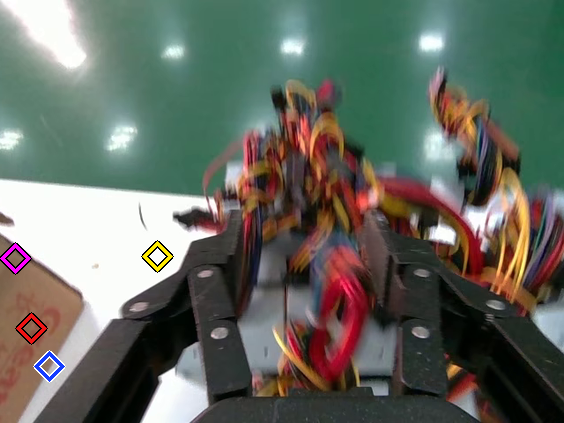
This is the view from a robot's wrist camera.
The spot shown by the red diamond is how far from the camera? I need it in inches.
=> About 16.6 inches
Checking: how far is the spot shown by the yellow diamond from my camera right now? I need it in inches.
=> About 21.7 inches
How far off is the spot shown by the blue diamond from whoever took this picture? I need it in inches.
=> About 18.3 inches
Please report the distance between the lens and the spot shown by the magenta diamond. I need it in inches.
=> About 15.1 inches
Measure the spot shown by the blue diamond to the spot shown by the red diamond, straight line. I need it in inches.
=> About 2.9 inches
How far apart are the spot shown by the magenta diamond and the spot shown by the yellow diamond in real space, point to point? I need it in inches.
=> About 7.5 inches
